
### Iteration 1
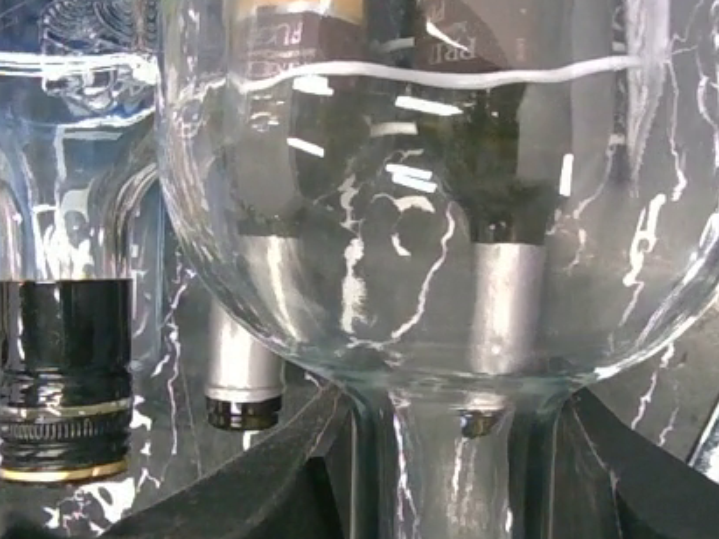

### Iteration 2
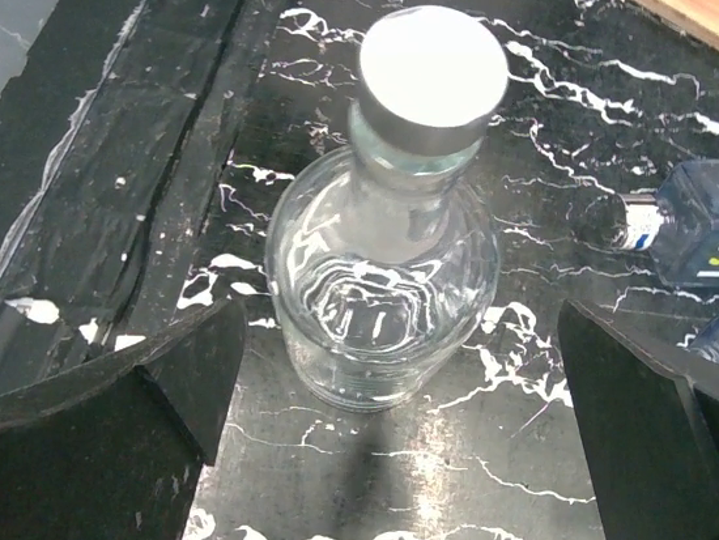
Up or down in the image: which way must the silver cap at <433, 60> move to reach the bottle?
Down.

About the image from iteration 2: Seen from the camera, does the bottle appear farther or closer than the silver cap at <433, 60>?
Farther.

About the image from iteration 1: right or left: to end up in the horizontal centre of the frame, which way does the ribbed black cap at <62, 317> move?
Right.

